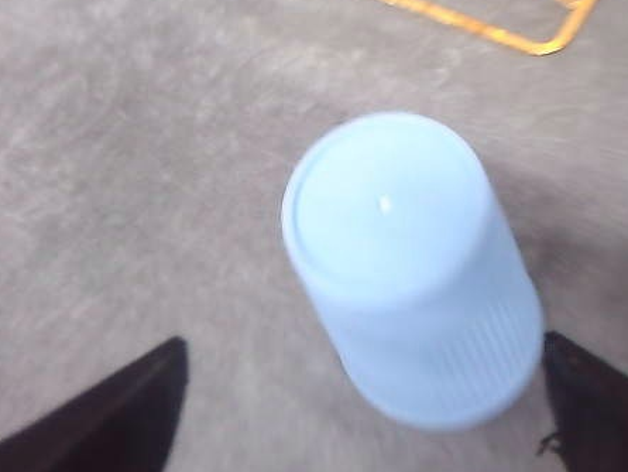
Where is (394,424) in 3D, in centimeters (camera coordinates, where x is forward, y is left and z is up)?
(24.6, -3.1, -7.2)

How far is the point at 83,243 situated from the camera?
326mm

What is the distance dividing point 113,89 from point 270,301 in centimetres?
16.5

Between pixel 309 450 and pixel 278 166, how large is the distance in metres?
0.131

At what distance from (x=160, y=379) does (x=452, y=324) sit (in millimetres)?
86

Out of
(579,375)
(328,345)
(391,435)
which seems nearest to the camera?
(579,375)

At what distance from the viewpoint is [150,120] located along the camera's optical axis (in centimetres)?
34.7

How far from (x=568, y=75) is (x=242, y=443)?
21.3cm

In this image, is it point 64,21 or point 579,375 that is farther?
point 64,21

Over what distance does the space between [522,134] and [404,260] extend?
0.486 feet

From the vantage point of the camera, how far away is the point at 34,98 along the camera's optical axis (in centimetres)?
37.9

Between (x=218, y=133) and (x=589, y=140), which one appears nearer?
(x=589, y=140)

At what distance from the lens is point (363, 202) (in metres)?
0.166

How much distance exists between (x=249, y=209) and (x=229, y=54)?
0.324 ft

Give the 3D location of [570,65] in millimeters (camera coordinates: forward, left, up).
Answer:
(284, -118, 78)

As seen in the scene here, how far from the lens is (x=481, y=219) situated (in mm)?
157

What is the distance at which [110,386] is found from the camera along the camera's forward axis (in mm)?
106

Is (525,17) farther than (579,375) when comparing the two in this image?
Yes

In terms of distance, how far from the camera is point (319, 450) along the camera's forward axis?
251 millimetres

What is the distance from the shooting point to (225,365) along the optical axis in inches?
10.92

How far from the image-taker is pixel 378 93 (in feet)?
1.015

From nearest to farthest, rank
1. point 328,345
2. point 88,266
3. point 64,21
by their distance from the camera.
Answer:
point 328,345 → point 88,266 → point 64,21

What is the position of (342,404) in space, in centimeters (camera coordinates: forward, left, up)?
(25.5, -1.1, -6.6)
